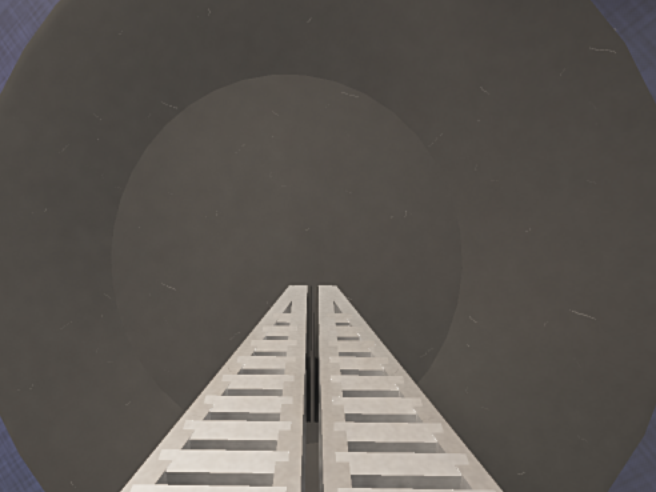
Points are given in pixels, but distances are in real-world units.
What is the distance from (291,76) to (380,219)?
0.148ft

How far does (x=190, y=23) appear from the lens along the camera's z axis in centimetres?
12.3

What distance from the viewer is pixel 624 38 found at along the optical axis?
111 millimetres

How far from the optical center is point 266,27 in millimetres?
121

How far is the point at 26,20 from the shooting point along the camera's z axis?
14.9 cm

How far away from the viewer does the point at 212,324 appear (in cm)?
12.7

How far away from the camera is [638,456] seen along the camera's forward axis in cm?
10.7

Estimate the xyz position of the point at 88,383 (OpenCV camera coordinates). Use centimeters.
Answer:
(-7.0, 4.0, 12.8)

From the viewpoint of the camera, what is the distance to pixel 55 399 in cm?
12.6

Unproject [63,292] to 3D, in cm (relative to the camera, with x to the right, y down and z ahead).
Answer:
(-7.9, 1.4, 13.2)

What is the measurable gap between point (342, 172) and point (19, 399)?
11.2cm

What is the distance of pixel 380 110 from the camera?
0.118m
